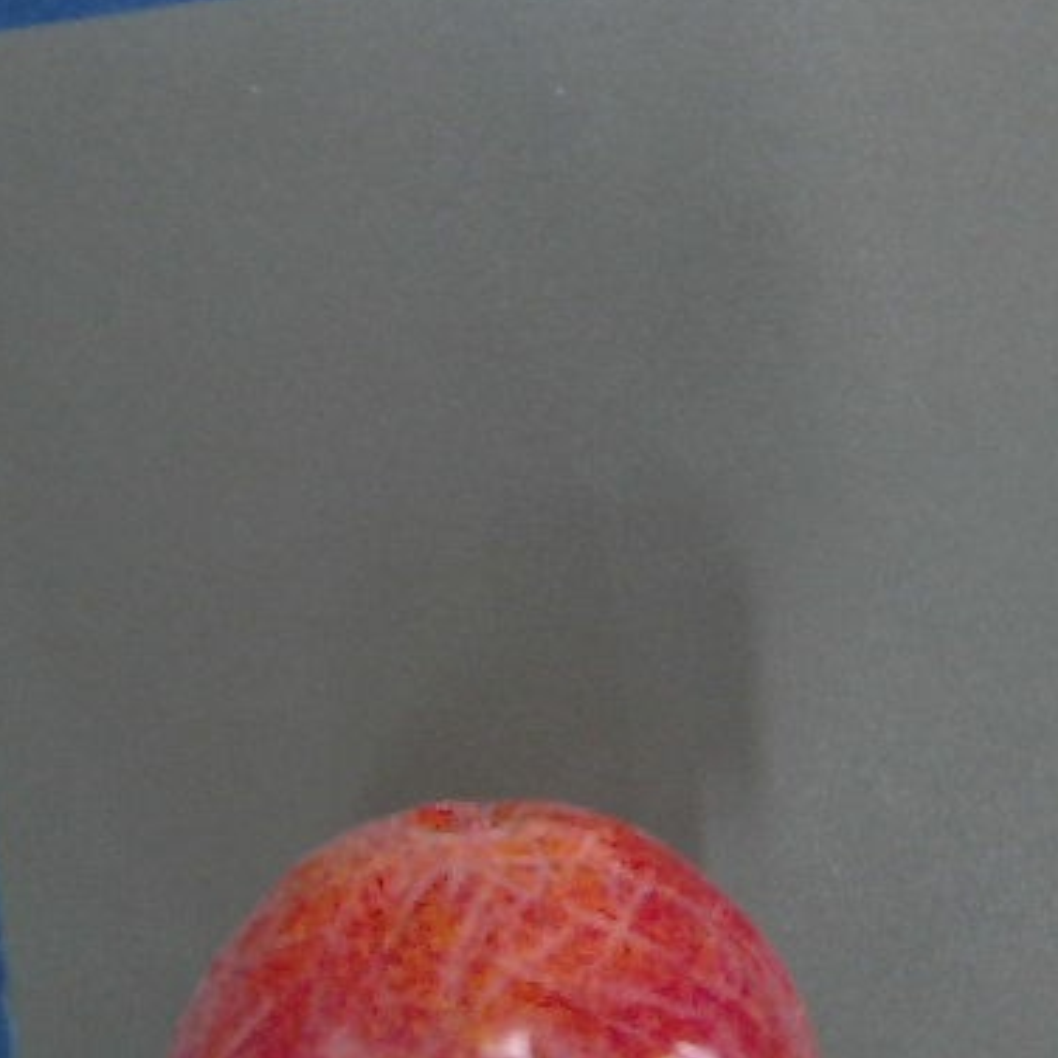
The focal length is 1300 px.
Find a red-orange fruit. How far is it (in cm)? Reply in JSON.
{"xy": [491, 935], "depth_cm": 13.8}
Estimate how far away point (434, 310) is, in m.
0.187
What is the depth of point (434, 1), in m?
0.186
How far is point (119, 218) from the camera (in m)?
0.188
